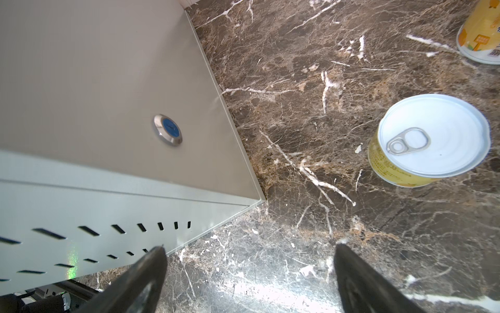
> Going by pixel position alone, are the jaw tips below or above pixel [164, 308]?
above
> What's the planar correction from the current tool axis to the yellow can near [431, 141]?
16.6 cm right; 2.7 cm up
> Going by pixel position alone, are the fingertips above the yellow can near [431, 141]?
no
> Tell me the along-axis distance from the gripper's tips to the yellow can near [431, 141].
8.2 cm
